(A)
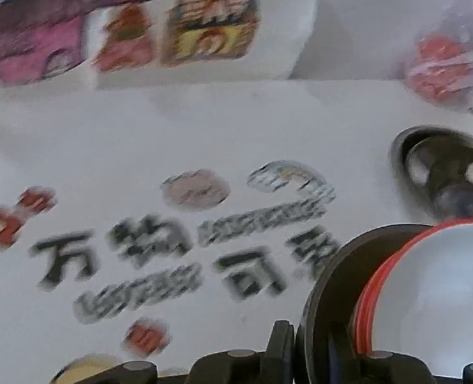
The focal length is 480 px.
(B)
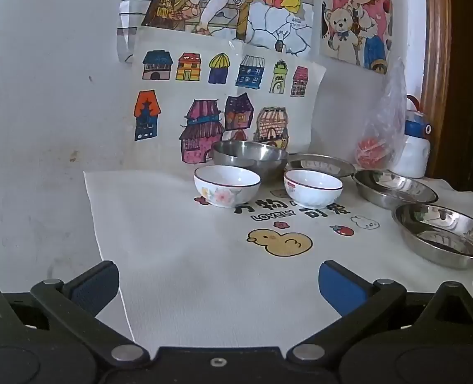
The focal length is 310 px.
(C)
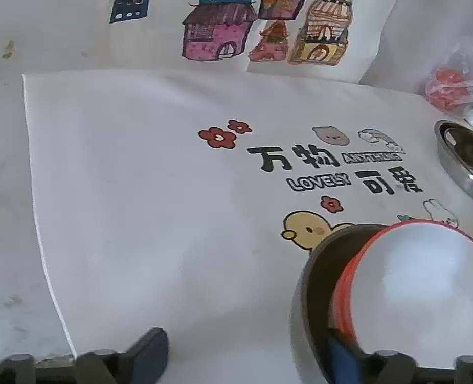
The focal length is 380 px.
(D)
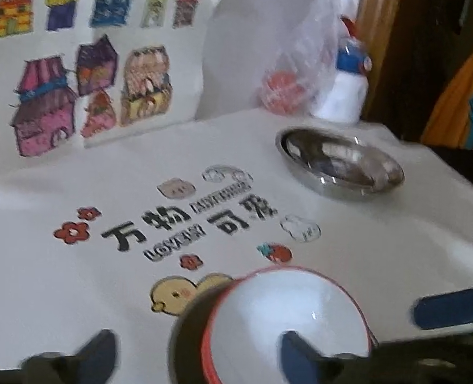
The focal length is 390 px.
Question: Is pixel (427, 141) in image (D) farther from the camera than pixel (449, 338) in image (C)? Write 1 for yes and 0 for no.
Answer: 1

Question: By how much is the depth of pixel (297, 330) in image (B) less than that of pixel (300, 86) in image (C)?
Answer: 9.9 inches

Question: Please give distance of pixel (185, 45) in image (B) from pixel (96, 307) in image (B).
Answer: about 17.7 inches

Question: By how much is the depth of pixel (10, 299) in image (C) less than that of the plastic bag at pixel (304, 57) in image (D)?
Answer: 3.8 inches

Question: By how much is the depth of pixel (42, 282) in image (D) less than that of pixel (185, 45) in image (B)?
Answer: 7.5 inches

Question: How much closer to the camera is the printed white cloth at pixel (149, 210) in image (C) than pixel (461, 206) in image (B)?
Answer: 10.4 inches

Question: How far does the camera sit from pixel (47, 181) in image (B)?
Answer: about 16.7 inches

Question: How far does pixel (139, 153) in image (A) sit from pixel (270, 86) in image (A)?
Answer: about 6.5 inches

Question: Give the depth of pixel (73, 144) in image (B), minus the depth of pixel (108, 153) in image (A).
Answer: 4.5 inches

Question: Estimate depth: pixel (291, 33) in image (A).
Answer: about 16.6 inches

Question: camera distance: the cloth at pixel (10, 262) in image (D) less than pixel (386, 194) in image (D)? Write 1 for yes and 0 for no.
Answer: 1

